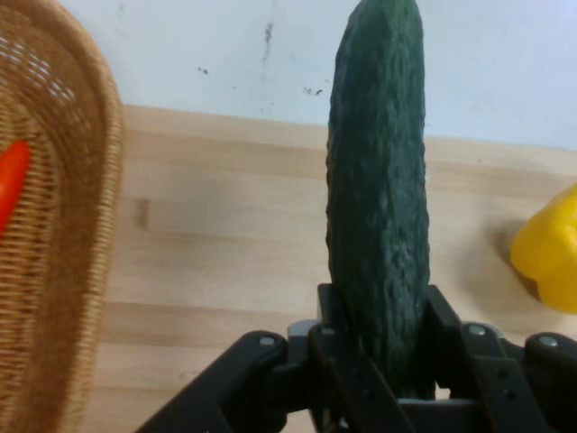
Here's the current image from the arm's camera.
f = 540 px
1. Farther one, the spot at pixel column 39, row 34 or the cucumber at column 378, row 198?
The spot at pixel column 39, row 34
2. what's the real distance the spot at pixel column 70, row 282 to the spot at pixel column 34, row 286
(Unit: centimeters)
Approx. 3.7 centimeters
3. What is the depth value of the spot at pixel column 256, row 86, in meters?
Approx. 0.409 meters
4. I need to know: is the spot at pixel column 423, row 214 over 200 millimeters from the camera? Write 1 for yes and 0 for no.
0
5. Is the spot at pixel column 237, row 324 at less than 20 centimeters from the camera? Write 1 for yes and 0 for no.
0
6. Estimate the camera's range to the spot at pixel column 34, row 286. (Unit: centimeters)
Approx. 31.8 centimeters
